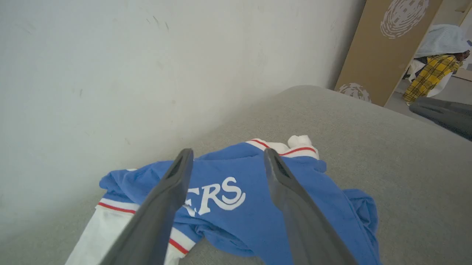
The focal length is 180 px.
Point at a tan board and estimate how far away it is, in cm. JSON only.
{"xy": [384, 47], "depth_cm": 73.9}
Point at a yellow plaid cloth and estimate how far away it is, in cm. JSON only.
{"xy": [431, 75], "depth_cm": 100.5}
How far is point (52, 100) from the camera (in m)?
0.273
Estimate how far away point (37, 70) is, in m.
0.244
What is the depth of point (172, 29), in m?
0.339
